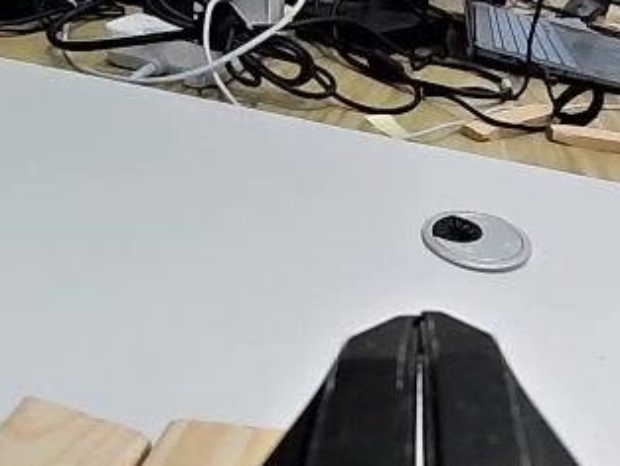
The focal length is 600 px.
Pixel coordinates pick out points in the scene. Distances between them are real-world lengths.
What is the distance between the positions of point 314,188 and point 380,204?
0.121 ft

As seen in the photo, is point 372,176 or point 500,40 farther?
point 500,40

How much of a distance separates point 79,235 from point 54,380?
0.284 feet

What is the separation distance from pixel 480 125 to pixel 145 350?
0.352m

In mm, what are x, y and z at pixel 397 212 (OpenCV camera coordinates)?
(48, -11, 327)

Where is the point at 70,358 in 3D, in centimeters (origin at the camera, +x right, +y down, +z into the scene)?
(-7.8, 4.2, 21.4)

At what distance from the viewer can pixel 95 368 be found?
8.30 inches

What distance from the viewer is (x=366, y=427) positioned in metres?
0.067

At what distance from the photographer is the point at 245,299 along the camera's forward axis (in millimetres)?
248

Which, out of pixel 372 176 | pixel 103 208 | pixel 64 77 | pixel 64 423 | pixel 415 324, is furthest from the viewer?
pixel 64 77

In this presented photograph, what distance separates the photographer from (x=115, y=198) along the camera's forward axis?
12.12 inches

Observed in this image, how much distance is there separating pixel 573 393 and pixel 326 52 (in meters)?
0.479

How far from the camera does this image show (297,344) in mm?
227

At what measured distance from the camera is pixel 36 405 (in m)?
0.170

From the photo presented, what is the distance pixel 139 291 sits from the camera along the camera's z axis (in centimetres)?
24.8

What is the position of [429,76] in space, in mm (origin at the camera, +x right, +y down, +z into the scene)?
(121, -158, 611)

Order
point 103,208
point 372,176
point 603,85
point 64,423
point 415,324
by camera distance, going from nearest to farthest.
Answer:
point 415,324, point 64,423, point 103,208, point 372,176, point 603,85

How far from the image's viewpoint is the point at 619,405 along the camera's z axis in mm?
210

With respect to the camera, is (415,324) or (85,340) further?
(85,340)

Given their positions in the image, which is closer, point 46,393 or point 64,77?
point 46,393

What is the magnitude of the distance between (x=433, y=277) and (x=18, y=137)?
23.0 cm

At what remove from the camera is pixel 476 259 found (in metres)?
0.289

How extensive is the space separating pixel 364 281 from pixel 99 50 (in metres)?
0.349
